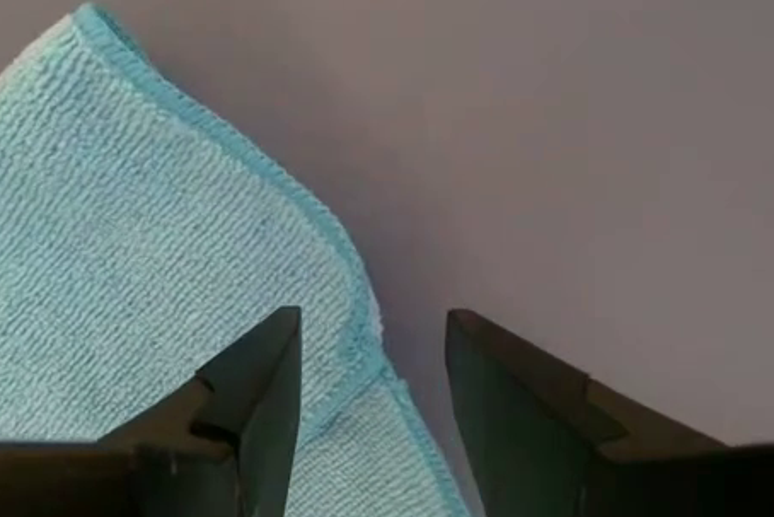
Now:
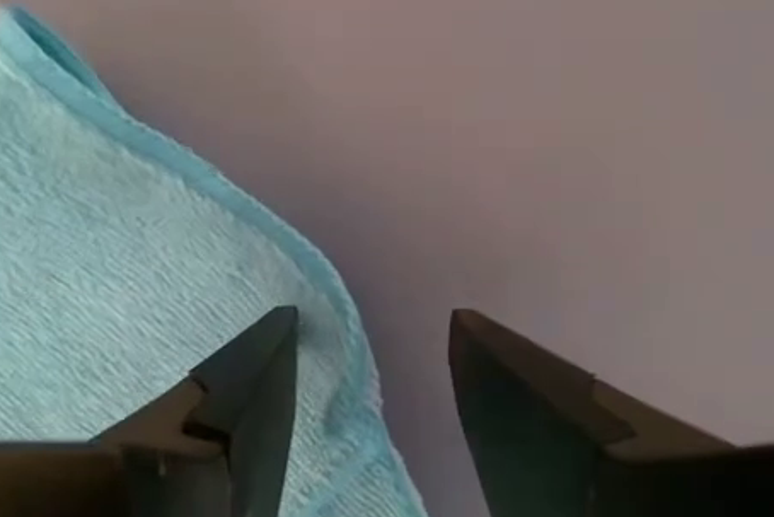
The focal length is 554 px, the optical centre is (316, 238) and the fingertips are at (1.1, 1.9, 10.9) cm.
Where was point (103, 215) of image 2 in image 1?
[152, 172]
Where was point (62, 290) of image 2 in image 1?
[115, 234]
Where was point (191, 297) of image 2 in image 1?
[222, 243]
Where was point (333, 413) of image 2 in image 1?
[341, 338]
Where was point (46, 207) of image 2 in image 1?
[108, 163]
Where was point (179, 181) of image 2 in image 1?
[216, 145]
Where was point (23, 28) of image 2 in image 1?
[101, 19]
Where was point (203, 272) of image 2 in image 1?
[233, 222]
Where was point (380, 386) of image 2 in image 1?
[380, 316]
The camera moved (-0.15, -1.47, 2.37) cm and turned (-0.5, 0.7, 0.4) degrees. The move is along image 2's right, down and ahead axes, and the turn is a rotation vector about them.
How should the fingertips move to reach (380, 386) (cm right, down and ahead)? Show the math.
Same point in image 1: (380, 316)
Lens distortion: small
Without the rotation = (380, 316) rotated by (0.5, -0.7, -0.4) degrees = (374, 311)
Shift in y = 311 − 386 = -75 px
Pixels from centre = 311 − 238 = 73 px
Depth = (focal length × move down − pixels from centre × move ahead) / shift = (554 × (-1.47) − 73 × 2.37) / (-75) = (-814.38 − 173.01) / (-75) = -987.39 / (-75) = 13.2 cm
Right of the camera = (x − centre x) × depth / focal length = (380 − 316) × 13.2 / 554 = 1.5 cm
Down from the camera = (y − centre y) × depth / focal length = (386 − 238) × 13.2 / 554 = 3.5 cm
From the fingertips = (right, down, depth) − fingertips = (1.5, 3.5, 13.2) − (1.1, 1.9, 10.9) = (0.4, 1.6, 2.3) cm
Would closing now pinch that exact spot? no
